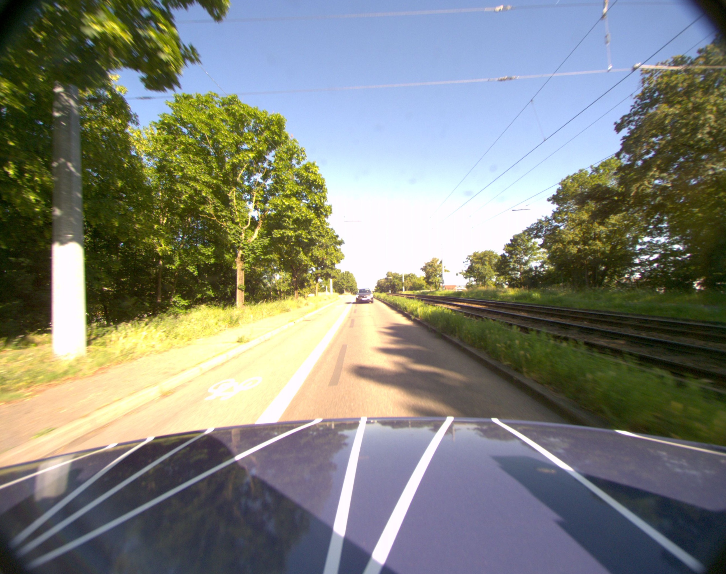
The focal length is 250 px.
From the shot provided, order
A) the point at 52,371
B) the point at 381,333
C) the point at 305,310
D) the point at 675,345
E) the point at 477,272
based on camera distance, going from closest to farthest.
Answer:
the point at 52,371 → the point at 675,345 → the point at 381,333 → the point at 305,310 → the point at 477,272

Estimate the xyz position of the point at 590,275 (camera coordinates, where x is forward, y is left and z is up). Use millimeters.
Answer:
(27902, -24756, 1606)

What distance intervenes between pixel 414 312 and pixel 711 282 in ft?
71.7

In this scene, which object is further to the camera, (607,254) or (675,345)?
(607,254)

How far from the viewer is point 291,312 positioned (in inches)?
685

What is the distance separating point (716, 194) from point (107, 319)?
2863 cm

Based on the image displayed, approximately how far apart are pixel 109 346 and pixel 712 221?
991 inches

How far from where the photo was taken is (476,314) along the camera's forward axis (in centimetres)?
1296

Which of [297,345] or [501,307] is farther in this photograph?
[501,307]

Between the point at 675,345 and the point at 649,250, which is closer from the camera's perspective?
the point at 675,345

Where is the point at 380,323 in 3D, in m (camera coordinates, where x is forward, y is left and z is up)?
(11.90, -0.76, -1.54)

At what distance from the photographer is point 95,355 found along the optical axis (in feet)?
19.9

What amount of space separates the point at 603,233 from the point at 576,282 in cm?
577

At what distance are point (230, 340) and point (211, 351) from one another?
1.38 meters

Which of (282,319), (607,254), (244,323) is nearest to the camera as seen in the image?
(244,323)

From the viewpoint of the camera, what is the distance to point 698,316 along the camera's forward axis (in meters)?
7.92

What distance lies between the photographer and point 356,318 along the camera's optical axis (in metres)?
14.0

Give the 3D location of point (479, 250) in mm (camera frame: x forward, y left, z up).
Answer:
(52450, -23645, 8044)

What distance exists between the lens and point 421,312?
11.5m

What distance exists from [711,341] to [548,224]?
24.3m

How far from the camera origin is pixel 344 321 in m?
12.9

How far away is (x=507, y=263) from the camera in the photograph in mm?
40063

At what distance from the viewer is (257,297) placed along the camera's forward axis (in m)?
30.2
